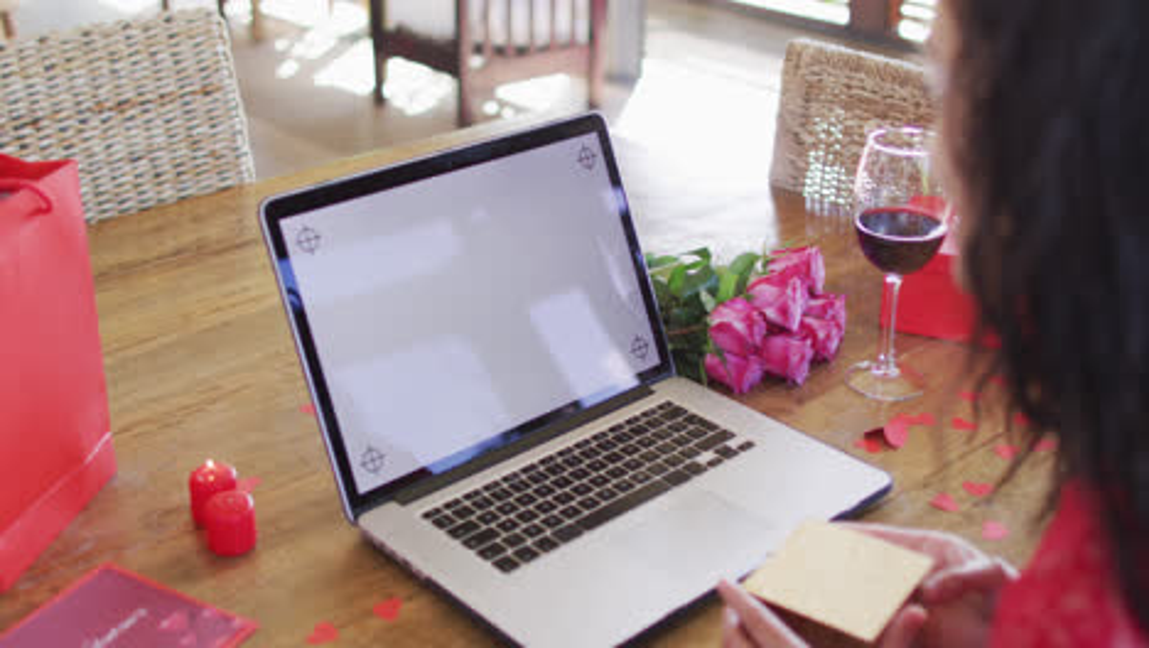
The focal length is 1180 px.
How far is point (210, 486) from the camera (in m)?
0.915
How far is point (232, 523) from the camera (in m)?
0.874
